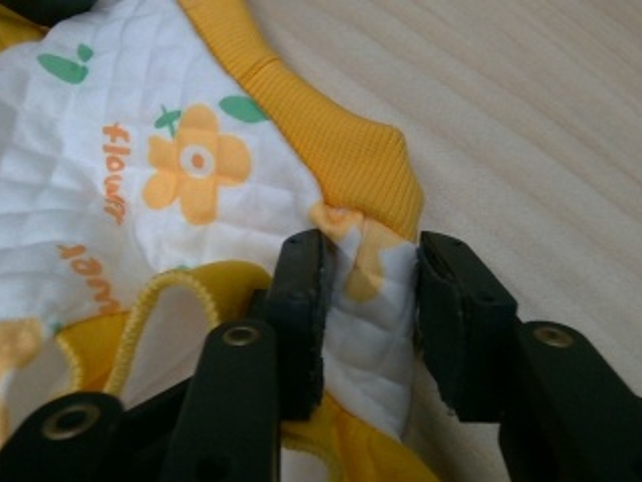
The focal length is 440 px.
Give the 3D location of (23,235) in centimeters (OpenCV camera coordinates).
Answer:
(-6.8, -0.1, 10.1)

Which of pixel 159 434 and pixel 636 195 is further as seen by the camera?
pixel 636 195

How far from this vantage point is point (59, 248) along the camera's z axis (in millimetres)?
98

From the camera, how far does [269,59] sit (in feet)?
0.343

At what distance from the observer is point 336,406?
0.269 feet

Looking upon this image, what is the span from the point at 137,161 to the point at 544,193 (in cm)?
11.1

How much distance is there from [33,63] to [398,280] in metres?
0.115

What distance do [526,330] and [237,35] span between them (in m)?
0.100

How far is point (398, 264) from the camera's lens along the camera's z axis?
87 mm

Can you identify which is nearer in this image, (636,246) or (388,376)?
(388,376)

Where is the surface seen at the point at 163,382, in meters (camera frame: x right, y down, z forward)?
(-0.029, 0.026, 0.082)

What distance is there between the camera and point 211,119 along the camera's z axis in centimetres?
11.0

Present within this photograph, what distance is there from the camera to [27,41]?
0.411 ft

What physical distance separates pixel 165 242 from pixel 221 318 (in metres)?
0.042

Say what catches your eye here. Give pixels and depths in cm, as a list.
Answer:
- garment (59,181): 11.4 cm

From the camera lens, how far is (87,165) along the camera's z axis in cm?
11.8

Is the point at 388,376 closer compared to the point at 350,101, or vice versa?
the point at 388,376

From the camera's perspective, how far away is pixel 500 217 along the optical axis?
0.119 meters
